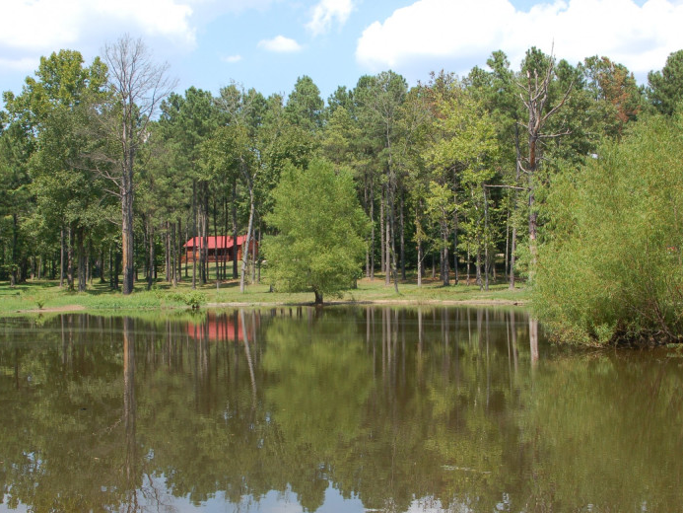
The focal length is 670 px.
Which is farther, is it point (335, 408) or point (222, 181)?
point (222, 181)

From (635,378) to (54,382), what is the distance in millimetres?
12793

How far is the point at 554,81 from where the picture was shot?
1780 inches

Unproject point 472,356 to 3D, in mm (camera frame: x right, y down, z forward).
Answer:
(3558, 2713, 18180)

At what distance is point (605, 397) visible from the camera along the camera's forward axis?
12811 mm

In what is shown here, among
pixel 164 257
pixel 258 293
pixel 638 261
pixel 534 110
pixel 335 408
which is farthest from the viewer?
pixel 164 257

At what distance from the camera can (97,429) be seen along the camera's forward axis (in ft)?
35.8

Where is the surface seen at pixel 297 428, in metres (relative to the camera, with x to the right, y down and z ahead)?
(-0.71, 2.75, 10.78)

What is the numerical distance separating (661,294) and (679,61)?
3819 centimetres

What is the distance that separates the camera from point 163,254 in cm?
7591

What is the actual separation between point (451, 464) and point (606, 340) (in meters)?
11.2

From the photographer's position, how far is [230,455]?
372 inches

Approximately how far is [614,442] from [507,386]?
4.19 m

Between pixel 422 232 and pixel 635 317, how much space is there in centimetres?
3361

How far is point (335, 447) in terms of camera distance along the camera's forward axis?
9732 mm

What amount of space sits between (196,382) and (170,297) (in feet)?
83.7

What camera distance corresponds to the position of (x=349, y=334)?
934 inches

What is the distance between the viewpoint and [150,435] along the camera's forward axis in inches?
414

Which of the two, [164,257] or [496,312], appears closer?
[496,312]

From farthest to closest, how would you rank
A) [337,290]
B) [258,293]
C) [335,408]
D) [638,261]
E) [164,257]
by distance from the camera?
[164,257], [258,293], [337,290], [638,261], [335,408]

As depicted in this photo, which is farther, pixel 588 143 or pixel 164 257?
pixel 164 257

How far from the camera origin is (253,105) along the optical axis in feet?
239

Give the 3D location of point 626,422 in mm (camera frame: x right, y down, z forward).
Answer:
(4667, 2721, 10915)
